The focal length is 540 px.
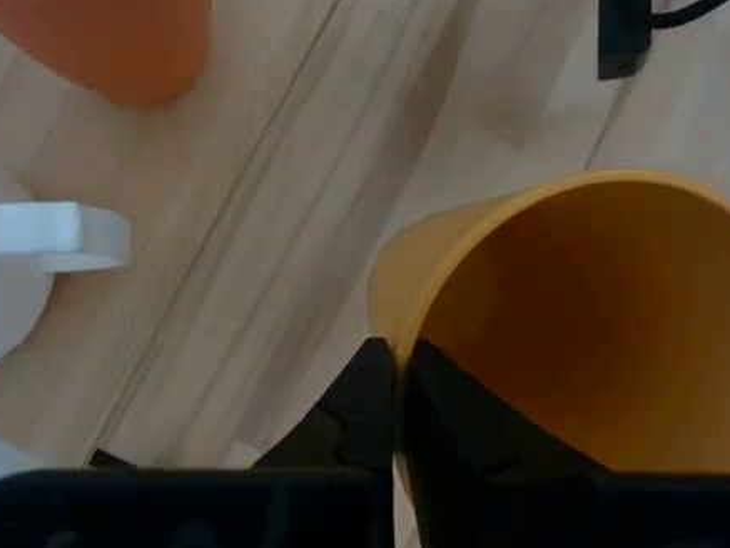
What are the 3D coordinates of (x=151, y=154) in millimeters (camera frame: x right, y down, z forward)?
(-143, -79, 357)

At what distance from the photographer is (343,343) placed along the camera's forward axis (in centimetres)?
36.3

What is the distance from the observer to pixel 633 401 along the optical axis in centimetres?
14.3

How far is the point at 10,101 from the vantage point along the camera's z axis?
34.7cm

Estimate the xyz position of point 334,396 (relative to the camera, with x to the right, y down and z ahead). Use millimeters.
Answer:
(-4, 18, 78)

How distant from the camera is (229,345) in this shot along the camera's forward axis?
1.160ft

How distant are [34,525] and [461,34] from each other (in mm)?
415

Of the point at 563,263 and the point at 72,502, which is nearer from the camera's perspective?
the point at 72,502

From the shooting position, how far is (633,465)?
0.13 meters

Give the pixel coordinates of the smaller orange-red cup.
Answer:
(82, 19)

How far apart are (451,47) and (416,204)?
118 millimetres

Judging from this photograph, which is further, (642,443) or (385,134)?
(385,134)

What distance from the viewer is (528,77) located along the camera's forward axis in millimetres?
396

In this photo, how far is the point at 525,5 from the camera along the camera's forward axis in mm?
400

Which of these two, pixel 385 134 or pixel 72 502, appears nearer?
pixel 72 502

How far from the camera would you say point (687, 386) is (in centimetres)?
13.2

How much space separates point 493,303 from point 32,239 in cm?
14.0

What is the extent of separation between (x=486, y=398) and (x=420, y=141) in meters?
0.32
